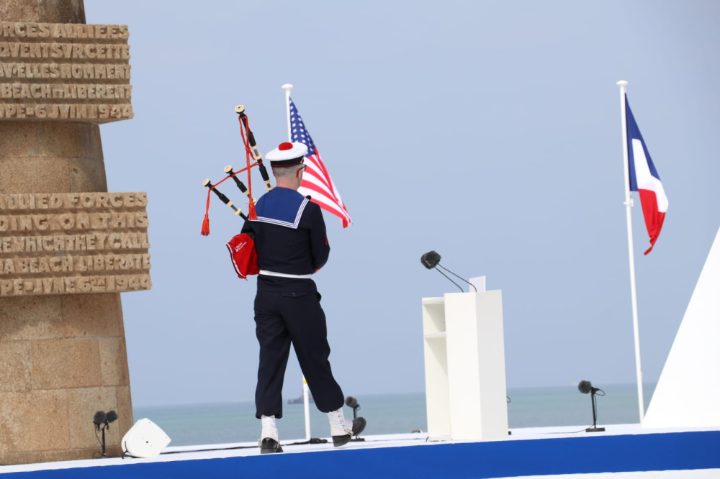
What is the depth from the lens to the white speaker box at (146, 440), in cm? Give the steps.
Edge pixels: (155, 423), (126, 455)
Actual span across the line of sight ≈ 30.4 cm
Apparent span = √((155 - 126)² + (455 - 423)²) = 43 px
Focal length ≈ 2290 px
Distance from the camera = focal length × actual span / apparent span = 2290 × 30.4 / 43 = 1619.0 cm
